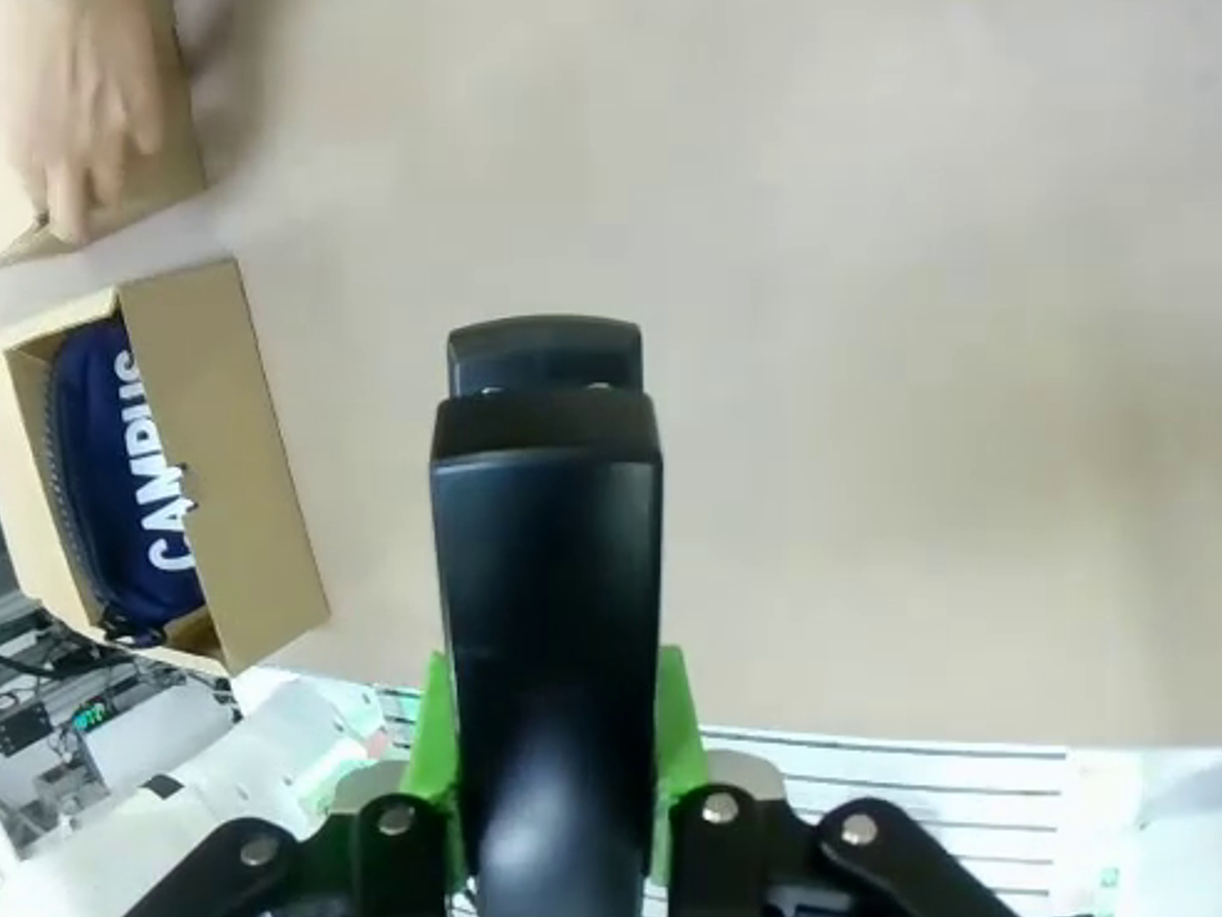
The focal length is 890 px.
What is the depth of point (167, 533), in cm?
55.6
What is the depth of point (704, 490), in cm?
38.9
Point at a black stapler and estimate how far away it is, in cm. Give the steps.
Position in the image: (547, 540)
Edge pixels: (453, 663), (656, 663)
Size in pixels = 656 - 453 = 203 px
True size: about 2.5 cm
Depth = focal length * true size / size in pixels = 890 * 2.5 / 203 = 11.0 cm
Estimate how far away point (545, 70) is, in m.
0.364
